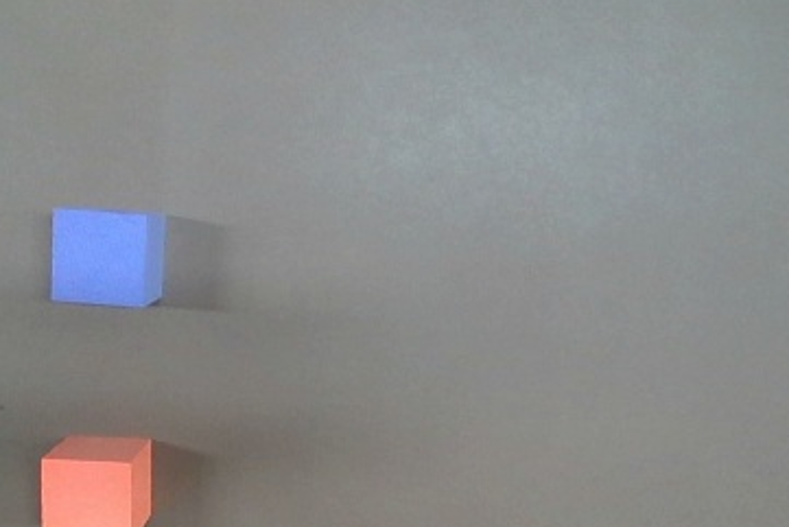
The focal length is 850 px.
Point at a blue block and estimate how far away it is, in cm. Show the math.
Pixel: (110, 252)
Edge pixels: (53, 256), (163, 261)
Span in pixels = √((163 - 53)² + (261 - 256)²) = 110 px
Real span ≈ 7.0 cm
Depth = focal length · real span / span in pixels = 850 · 7.0 / 110 = 54.1 cm
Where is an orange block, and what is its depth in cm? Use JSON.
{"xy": [95, 479], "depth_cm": 57.6}
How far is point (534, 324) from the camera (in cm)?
61.3
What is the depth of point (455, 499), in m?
0.64
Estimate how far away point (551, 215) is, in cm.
59.8
